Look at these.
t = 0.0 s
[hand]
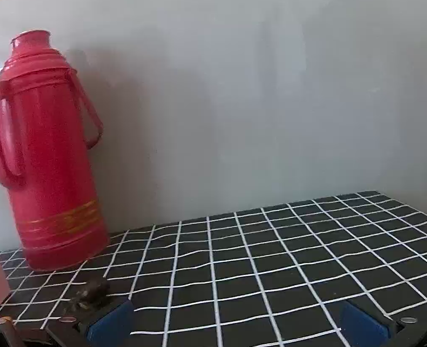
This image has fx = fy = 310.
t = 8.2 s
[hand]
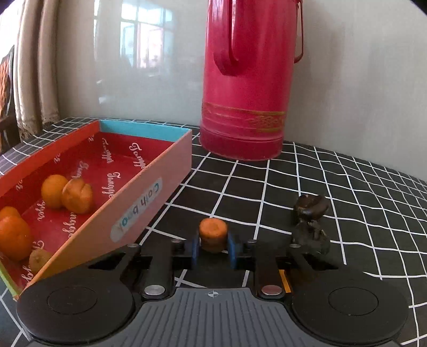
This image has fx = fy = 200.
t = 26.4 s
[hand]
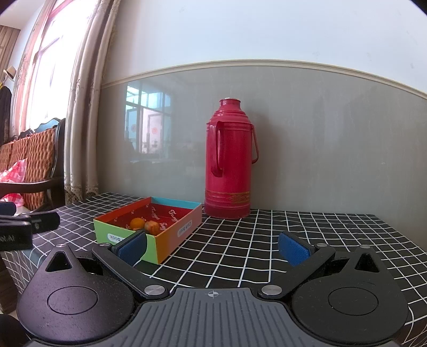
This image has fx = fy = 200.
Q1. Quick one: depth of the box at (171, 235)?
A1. Depth: 363 millimeters.

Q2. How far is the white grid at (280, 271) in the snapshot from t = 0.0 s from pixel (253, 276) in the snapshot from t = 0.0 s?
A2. It's about 30 millimeters.

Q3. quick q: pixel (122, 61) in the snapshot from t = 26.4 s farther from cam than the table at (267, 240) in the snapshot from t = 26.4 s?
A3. Yes.

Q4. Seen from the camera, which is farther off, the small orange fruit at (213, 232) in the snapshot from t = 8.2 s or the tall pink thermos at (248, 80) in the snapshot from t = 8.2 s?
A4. The tall pink thermos, by depth.

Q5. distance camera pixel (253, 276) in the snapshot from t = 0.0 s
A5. 317 millimeters, roughly.

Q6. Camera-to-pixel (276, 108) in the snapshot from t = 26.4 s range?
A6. 635 millimeters or so.

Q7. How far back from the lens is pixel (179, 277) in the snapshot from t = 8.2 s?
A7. Pixel (179, 277) in the snapshot from t = 8.2 s sits about 137 millimeters away.

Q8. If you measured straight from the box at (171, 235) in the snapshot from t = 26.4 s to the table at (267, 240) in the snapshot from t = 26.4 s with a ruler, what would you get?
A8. It comes to 217 millimeters.

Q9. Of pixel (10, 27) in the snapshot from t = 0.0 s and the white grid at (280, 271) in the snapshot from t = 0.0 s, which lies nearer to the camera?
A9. Going with the white grid at (280, 271) in the snapshot from t = 0.0 s.

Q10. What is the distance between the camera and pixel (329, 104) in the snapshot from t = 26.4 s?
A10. It's 578 millimeters away.

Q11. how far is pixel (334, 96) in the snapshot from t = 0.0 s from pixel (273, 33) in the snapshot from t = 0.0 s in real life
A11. It comes to 157 millimeters.

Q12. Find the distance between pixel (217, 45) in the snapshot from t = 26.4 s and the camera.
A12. It's about 668 millimeters away.

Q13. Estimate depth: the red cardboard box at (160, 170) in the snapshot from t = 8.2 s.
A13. It's roughly 176 millimeters from the lens.

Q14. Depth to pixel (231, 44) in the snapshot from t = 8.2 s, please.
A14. About 200 millimeters.

